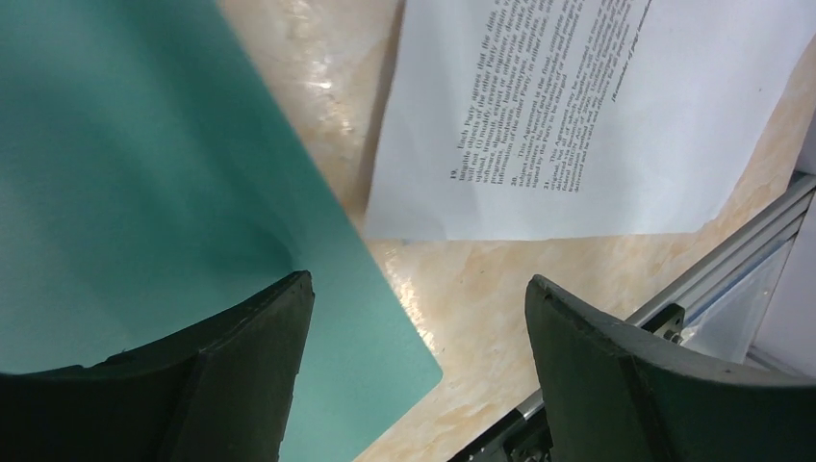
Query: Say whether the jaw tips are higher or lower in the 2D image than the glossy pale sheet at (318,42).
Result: Lower
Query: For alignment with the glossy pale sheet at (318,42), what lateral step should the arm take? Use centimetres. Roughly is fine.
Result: Left 3 cm
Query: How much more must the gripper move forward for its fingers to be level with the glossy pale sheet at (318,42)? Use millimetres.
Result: 41 mm
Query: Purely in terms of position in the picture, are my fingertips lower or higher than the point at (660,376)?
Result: Higher
